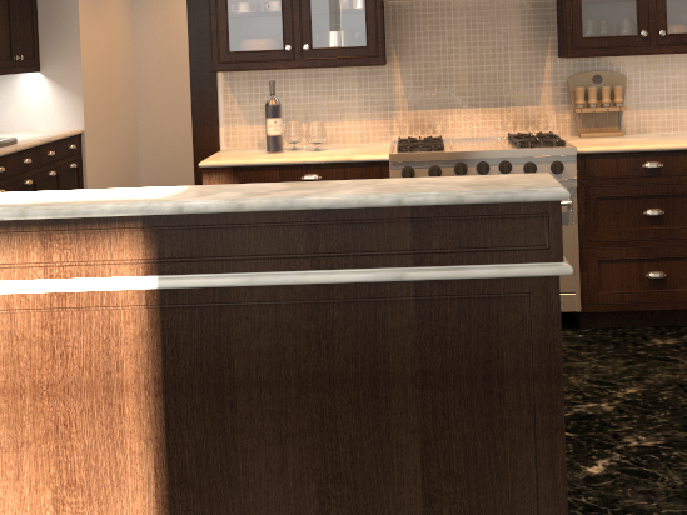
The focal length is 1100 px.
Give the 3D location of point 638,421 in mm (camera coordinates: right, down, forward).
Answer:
(1110, 607, 4282)

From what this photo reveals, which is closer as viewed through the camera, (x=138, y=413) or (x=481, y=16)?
(x=138, y=413)

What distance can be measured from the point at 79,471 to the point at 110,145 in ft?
20.2

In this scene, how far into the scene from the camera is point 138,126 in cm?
965

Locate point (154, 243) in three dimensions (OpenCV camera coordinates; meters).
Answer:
(-0.47, -0.04, 2.80)

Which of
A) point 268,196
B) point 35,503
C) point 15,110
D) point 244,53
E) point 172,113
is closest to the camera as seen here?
point 268,196

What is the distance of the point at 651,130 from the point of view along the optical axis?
590cm

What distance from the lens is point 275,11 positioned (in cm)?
562

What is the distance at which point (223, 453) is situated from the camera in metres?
2.89

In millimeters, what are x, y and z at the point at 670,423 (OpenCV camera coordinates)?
(1219, 608, 4252)

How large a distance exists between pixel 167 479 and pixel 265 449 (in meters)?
0.26

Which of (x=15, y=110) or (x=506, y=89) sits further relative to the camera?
(x=15, y=110)

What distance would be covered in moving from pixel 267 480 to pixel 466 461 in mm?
498

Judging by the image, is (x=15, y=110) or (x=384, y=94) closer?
(x=384, y=94)

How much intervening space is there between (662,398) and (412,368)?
205 centimetres

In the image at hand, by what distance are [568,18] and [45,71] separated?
13.8ft

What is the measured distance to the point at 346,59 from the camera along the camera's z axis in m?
5.64

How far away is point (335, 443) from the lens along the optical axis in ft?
9.41

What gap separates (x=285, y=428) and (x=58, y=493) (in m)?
0.60

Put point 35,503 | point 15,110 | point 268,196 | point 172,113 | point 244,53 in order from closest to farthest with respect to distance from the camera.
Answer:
point 268,196
point 35,503
point 244,53
point 15,110
point 172,113

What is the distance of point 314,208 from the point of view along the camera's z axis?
273cm

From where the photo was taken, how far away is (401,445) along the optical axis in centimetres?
286

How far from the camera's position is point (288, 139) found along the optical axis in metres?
5.77
